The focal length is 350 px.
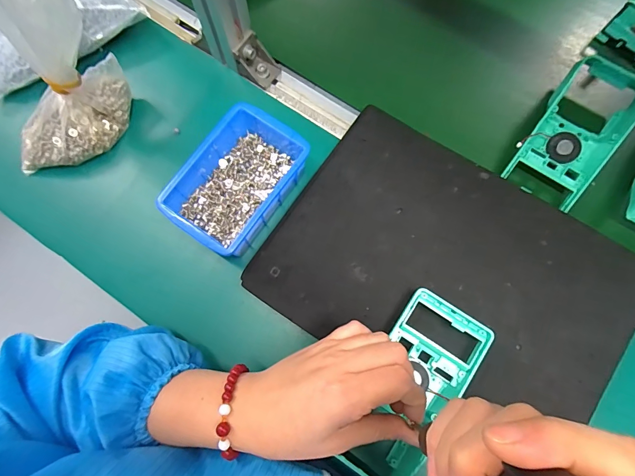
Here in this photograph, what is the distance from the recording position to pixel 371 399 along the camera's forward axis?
22.5 centimetres

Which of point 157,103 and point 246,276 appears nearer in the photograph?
point 246,276

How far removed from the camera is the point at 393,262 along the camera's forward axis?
1.174 feet

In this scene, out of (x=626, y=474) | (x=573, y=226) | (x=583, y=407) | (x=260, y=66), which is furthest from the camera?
(x=260, y=66)

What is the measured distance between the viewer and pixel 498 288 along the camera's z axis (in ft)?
1.141

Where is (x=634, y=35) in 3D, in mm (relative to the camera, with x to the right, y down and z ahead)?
(380, -242, 439)

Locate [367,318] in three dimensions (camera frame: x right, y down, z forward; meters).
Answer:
(0.049, 0.080, 0.340)

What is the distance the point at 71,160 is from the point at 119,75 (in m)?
0.113

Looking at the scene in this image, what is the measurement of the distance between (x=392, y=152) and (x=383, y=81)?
0.316m

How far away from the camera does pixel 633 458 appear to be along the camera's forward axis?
0.363 ft

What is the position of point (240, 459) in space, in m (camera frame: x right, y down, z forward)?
(-0.059, 0.169, 0.255)

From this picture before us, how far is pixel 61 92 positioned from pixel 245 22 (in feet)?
0.695

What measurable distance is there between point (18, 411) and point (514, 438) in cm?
32.0

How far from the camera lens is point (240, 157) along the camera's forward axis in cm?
40.5

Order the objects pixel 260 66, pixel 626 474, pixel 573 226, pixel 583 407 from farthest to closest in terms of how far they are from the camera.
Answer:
pixel 260 66 → pixel 573 226 → pixel 583 407 → pixel 626 474

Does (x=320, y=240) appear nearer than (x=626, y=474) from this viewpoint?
No

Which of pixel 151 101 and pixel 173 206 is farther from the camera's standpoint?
pixel 151 101

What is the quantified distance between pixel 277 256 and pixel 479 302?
0.207 m

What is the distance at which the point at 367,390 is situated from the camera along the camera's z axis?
8.89 inches

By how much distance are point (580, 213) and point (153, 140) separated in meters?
0.512

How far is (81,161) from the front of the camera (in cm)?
40.9

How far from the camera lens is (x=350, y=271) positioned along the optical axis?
355 mm

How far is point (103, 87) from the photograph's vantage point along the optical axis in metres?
0.403
